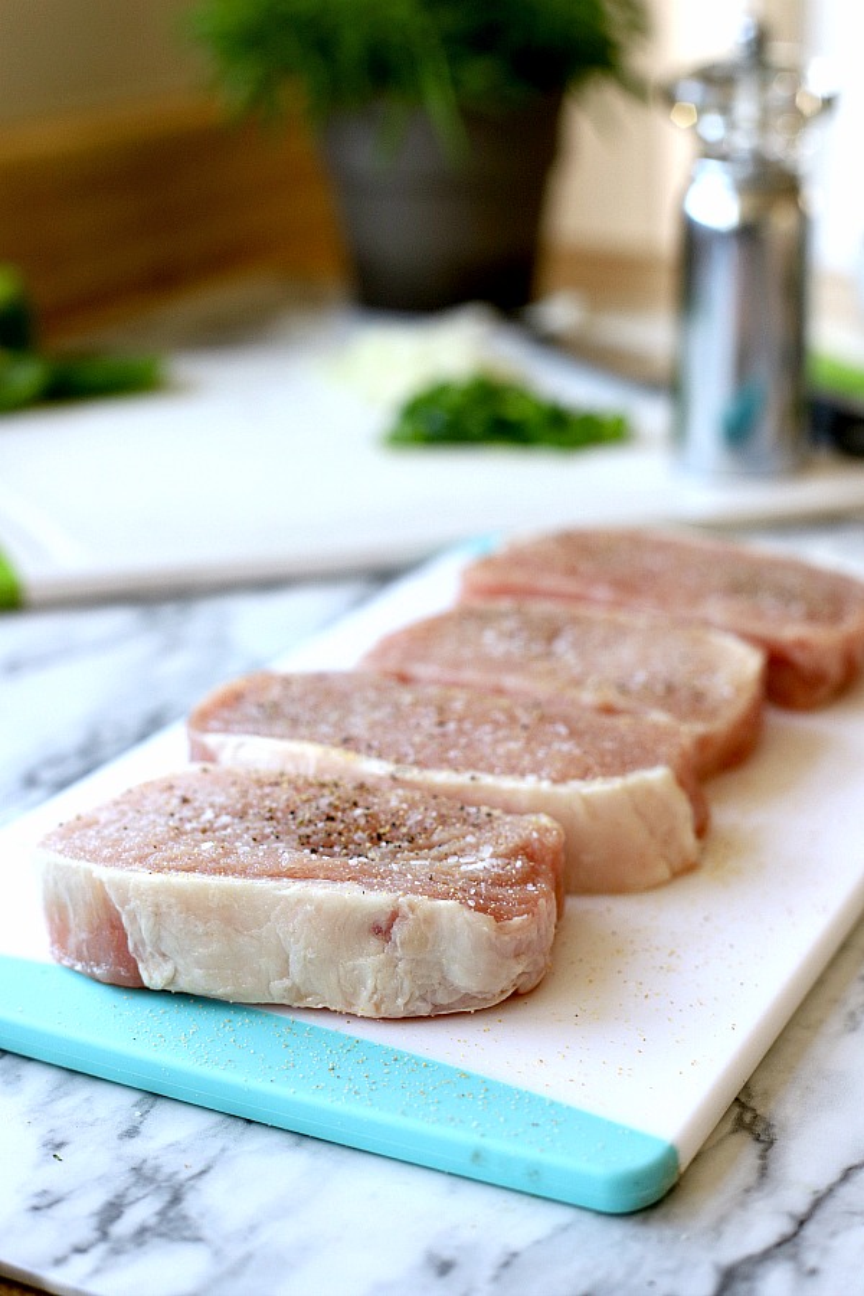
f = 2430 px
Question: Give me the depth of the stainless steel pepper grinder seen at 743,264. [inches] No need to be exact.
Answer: 32 inches.

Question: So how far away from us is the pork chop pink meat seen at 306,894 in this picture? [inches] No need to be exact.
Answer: 22 inches.

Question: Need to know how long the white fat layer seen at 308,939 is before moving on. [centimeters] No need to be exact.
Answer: 12 centimeters.

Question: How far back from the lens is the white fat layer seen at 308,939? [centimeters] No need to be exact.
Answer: 56 centimeters.

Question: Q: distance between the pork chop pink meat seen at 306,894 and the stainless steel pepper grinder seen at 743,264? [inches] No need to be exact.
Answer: 13 inches.

